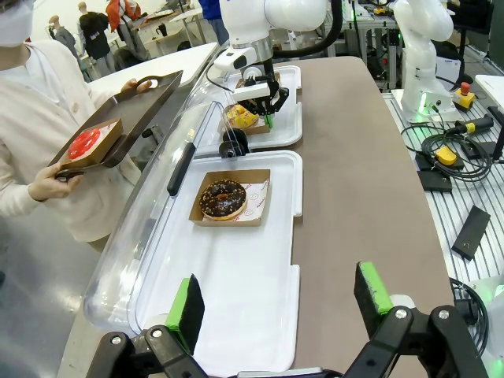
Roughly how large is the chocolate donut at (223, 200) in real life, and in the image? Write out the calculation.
Real span: about 9.2 cm
Opposite edges: (199, 200), (246, 200)
Span in the image = 246 - 199 = 47 px
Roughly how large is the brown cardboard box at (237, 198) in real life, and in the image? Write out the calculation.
Real span: about 14.2 cm
Opposite edges: (195, 198), (266, 198)
Span in the image = 266 - 195 = 71 px
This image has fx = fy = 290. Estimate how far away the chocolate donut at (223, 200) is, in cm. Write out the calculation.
Distance = focal length * real span / span in the image = 290 * 9.2 / 47 = 56.8 cm
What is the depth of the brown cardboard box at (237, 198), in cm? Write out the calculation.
Distance = focal length * real span / span in the image = 290 * 14.2 / 71 = 58.0 cm
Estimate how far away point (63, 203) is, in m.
0.639
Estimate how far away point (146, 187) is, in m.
0.383
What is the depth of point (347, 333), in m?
0.355
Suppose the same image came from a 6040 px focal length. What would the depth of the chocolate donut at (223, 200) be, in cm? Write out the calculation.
Distance = focal length * real span / span in the image = 6040 * 9.2 / 47 = 1182.3 cm
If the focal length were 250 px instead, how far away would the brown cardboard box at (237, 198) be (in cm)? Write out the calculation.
Distance = focal length * real span / span in the image = 250 * 14.2 / 71 = 50.0 cm
